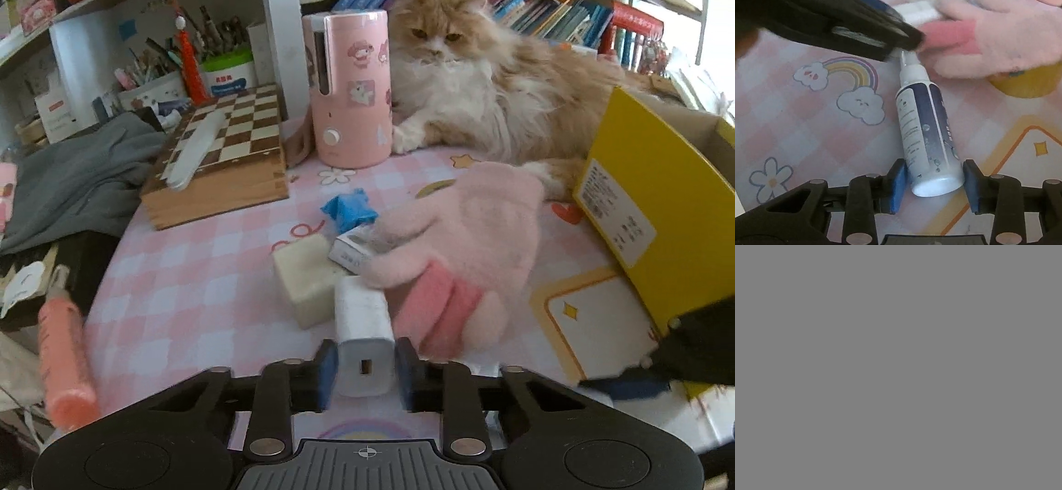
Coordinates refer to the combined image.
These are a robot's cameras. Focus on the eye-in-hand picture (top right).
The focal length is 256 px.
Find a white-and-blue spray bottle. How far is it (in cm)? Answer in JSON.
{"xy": [926, 136], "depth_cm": 13.3}
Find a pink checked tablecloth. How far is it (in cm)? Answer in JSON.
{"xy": [782, 113], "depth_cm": 18.9}
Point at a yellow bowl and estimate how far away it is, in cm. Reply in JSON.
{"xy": [1030, 82], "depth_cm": 20.0}
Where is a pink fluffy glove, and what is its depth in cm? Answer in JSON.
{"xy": [1013, 41], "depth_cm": 17.8}
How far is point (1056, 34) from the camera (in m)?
0.174
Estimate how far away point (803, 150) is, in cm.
17.1
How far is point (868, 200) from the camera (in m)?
0.075
